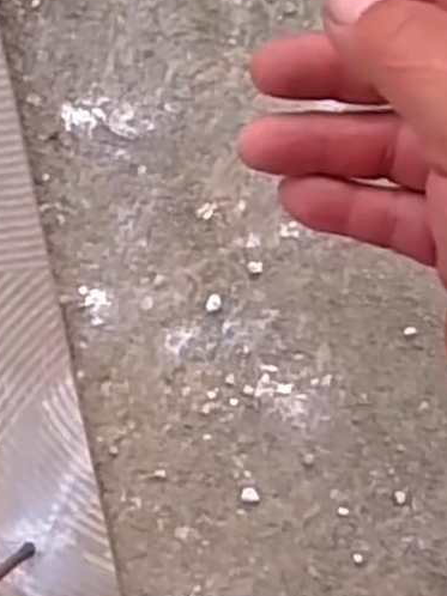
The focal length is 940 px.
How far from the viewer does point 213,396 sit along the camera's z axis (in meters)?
0.54

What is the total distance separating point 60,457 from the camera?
533 mm

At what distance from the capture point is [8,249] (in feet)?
1.73

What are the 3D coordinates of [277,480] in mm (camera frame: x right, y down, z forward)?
(31, 105, 534)

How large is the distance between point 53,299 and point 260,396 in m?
0.13

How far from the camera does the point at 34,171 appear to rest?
0.53 metres

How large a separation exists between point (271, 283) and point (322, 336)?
4.2 centimetres

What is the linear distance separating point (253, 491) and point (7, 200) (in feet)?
0.71

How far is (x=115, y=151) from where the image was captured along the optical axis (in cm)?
53.2

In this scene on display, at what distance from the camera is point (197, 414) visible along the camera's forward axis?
537 millimetres

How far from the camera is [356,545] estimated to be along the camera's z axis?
20.78 inches

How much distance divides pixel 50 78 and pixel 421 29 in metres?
0.36

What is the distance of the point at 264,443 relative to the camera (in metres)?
0.53

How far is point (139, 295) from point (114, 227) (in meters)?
0.04

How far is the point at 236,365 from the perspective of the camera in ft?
1.75

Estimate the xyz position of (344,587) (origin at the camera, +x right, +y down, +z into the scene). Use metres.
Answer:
(0.069, 0.164, 0.527)

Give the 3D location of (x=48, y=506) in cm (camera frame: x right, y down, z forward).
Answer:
(-10.0, 12.0, 53.6)

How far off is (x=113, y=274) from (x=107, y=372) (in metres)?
0.06
